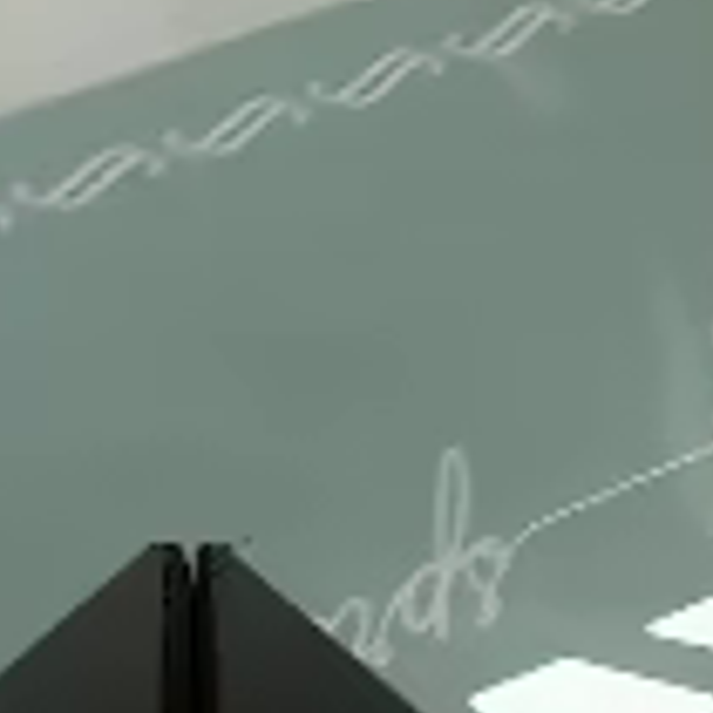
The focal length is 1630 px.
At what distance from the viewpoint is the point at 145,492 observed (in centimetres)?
35.5

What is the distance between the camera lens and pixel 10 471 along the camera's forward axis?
34.2 centimetres

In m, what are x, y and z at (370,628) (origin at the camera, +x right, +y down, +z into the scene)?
(0.003, 0.063, 0.380)

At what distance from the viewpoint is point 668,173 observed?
0.40 metres

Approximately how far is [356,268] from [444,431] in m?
0.04

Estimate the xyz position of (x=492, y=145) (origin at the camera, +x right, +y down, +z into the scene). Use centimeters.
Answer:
(3.1, -4.9, 38.4)

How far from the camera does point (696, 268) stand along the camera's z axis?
1.342 feet

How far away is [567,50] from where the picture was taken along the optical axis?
390mm

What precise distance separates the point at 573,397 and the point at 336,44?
0.10 m

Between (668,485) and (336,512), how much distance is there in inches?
3.52

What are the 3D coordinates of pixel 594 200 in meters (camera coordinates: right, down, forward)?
(0.056, -0.037, 0.396)

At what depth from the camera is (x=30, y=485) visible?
1.129 ft

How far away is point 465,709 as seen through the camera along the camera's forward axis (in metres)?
0.39

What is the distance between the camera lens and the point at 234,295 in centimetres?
36.0

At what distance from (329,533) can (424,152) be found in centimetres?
9.0

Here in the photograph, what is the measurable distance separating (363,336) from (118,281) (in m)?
0.06

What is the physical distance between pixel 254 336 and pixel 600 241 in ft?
0.30

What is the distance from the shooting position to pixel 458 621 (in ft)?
1.28
